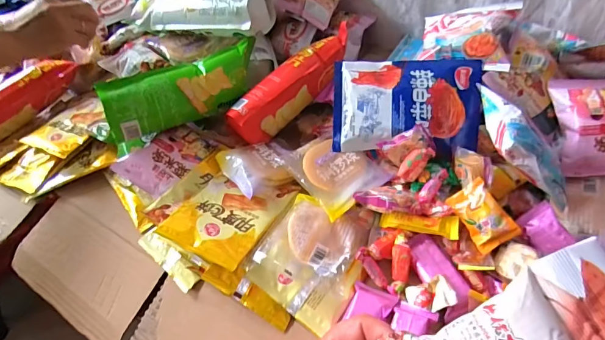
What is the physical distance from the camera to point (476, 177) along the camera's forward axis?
413mm

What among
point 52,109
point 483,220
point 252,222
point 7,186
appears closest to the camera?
point 483,220

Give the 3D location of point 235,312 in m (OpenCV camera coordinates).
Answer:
(-0.072, 0.152, 0.410)

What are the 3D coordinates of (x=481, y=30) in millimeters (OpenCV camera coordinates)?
(215, -169, 463)

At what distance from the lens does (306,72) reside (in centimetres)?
52.6

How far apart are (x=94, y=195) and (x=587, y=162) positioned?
2.027 feet

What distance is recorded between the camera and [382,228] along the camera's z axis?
1.445 feet

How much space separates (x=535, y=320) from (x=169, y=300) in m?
0.366

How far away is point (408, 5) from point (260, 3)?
252 millimetres

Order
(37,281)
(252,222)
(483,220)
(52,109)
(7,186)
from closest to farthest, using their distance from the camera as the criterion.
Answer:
(483,220)
(252,222)
(37,281)
(7,186)
(52,109)

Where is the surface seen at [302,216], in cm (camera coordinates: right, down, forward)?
(0.0, 5.3, 43.5)

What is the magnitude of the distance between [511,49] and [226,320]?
1.540 ft

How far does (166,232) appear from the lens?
0.420 meters

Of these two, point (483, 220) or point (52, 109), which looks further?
point (52, 109)

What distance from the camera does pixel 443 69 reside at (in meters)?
0.474

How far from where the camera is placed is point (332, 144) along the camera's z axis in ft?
1.596

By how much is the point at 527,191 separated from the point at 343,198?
21.5 centimetres

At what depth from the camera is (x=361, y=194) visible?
1.415ft

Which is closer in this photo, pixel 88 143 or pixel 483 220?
pixel 483 220

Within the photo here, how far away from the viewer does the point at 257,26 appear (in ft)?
1.754

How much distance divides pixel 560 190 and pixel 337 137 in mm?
251

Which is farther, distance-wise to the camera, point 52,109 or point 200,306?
point 52,109

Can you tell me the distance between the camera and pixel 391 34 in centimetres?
70.2
